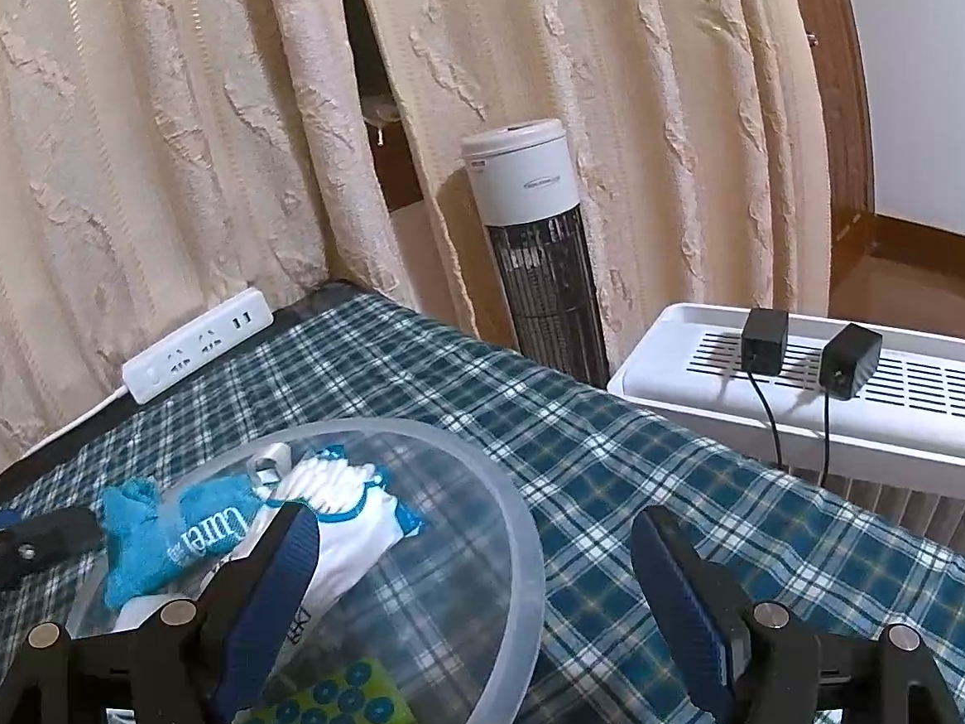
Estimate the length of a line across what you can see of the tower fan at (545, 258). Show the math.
Physical size ≈ 11.0 cm
Opposite edges: (497, 270), (588, 248)
Apparent size = sqrt((588 - 497)^2 + (270 - 248)^2) = 94 px
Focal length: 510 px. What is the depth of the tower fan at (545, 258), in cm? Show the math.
Distance from the camera = focal length * physical size / apparent size = 510 * 11.0 / 94 = 59.7 cm
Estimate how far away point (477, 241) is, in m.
0.600
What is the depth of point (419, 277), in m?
0.598
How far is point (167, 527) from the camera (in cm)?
19.2
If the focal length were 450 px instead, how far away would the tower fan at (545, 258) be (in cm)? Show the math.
Distance from the camera = focal length * physical size / apparent size = 450 * 11.0 / 94 = 52.7 cm
